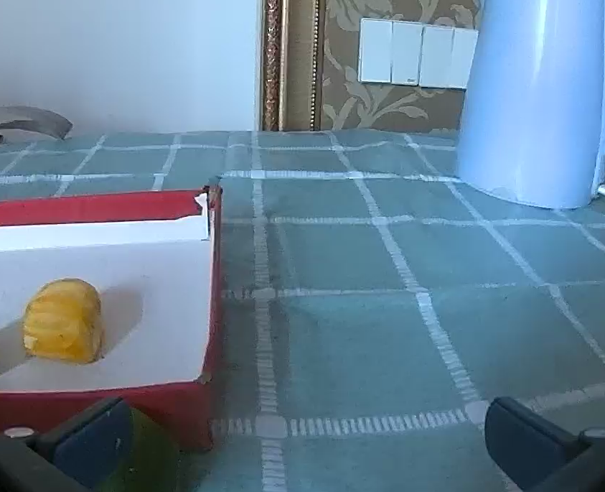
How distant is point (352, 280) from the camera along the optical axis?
32.4 cm

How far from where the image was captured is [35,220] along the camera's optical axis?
1.098 feet

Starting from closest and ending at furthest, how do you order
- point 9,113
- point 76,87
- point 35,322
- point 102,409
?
point 102,409, point 35,322, point 9,113, point 76,87

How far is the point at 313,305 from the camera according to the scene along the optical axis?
296 millimetres

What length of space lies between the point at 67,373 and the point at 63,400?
0.062m

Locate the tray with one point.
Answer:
(210, 311)

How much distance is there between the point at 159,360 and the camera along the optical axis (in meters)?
0.241

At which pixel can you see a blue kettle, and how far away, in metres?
(555, 81), 0.434 metres

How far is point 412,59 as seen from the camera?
71.3 centimetres

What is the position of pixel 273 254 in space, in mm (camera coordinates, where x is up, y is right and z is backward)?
(-6, -19, -353)

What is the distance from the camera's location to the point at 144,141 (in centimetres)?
59.2

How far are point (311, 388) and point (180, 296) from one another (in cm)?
9.9

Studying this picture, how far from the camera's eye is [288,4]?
654mm

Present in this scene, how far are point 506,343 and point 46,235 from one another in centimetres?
29.7

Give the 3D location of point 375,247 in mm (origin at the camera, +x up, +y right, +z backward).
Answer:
(-1, 51, -369)

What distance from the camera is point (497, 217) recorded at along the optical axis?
0.433m

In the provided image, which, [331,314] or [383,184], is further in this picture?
[383,184]

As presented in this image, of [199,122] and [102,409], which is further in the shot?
[199,122]

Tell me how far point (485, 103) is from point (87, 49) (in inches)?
22.97
